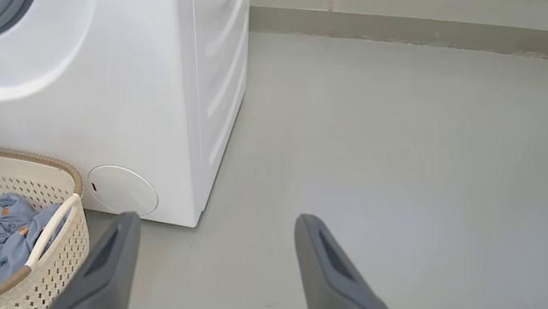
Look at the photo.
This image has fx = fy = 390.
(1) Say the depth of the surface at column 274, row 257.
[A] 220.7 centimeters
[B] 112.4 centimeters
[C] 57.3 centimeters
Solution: [C] 57.3 centimeters
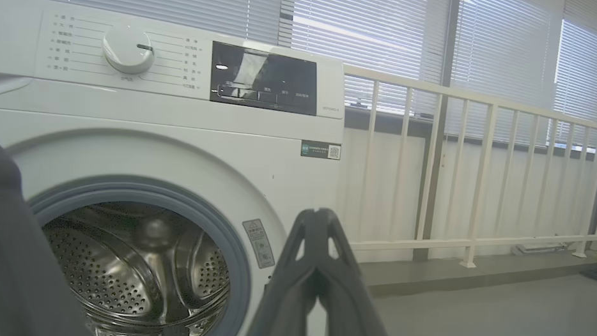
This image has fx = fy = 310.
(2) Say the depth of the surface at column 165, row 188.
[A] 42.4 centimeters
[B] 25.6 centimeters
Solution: [A] 42.4 centimeters
